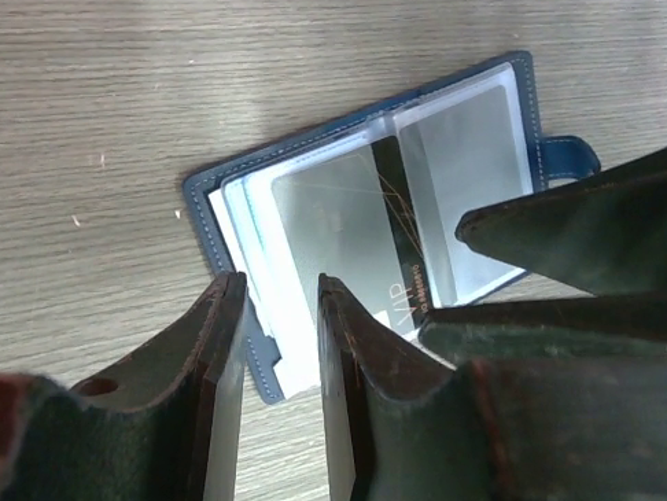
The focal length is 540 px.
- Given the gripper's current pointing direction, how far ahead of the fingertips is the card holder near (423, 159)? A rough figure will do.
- approximately 8 centimetres
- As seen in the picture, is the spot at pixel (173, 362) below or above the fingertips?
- below
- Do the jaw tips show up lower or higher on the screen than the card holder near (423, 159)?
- lower
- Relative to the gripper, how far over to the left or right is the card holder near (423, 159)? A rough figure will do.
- right by 6 centimetres
